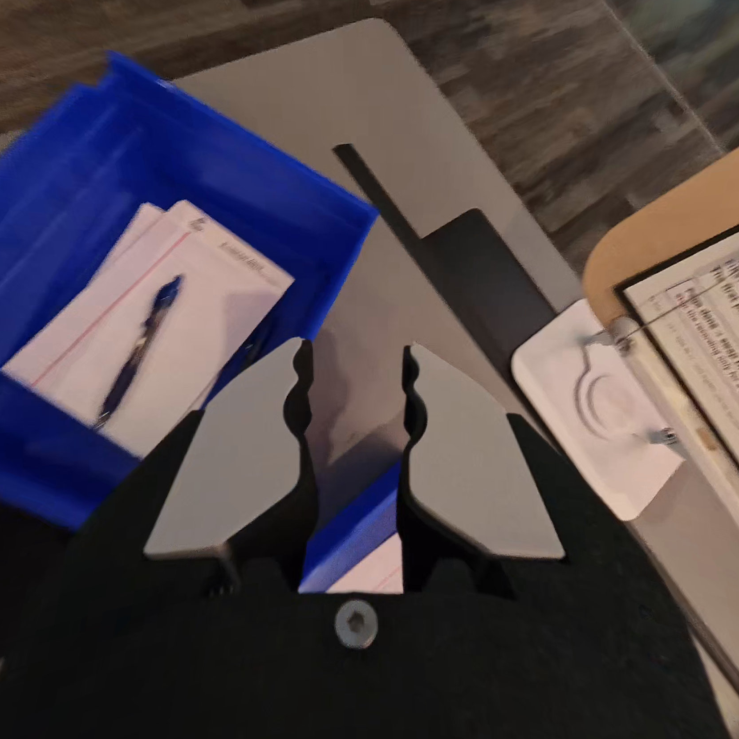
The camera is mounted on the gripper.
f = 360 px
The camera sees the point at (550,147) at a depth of 158.6 centimetres.
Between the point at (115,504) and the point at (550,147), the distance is 198.4 centimetres.
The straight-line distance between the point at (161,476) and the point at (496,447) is 7.3 centimetres.
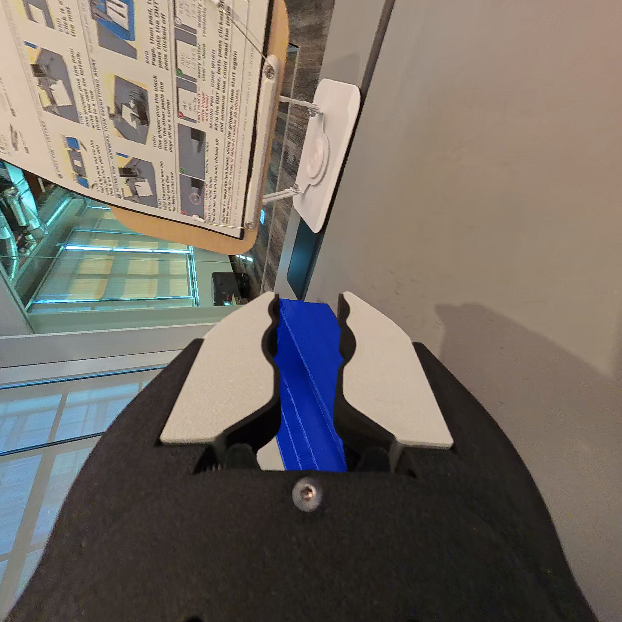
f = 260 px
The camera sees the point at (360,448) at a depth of 7.2 centimetres.
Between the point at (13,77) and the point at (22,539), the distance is 309.0 centimetres.
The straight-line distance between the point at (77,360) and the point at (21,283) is 156.1 centimetres.
